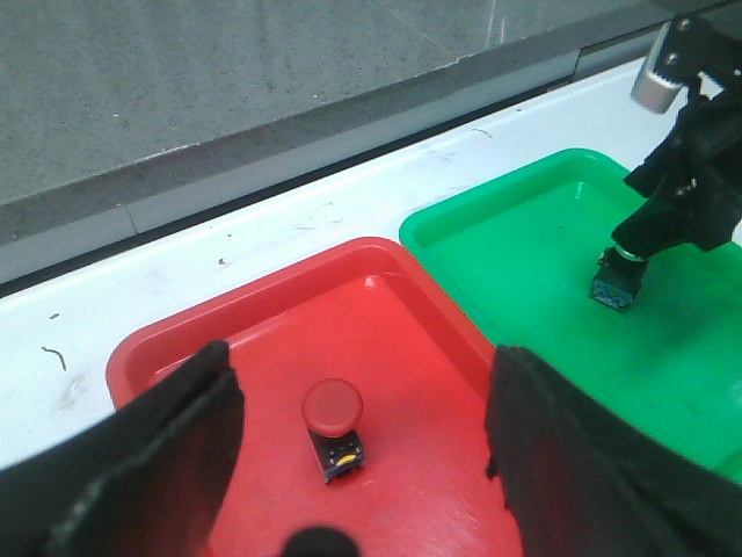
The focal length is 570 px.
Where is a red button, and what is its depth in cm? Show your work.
Pixel: (333, 403)
Endpoints: (303, 407), (362, 407)
Size in pixels = 362 - 303 = 59 px
Actual size ≈ 3.6 cm
Depth = focal length × actual size / size in pixels = 570 × 3.6 / 59 = 34.8 cm
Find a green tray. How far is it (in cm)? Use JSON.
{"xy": [511, 246], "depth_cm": 55.6}
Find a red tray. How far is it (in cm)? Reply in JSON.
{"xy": [356, 313], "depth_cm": 49.7}
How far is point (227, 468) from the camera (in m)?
0.104
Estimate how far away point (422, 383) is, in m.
0.449
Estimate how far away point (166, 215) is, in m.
0.562
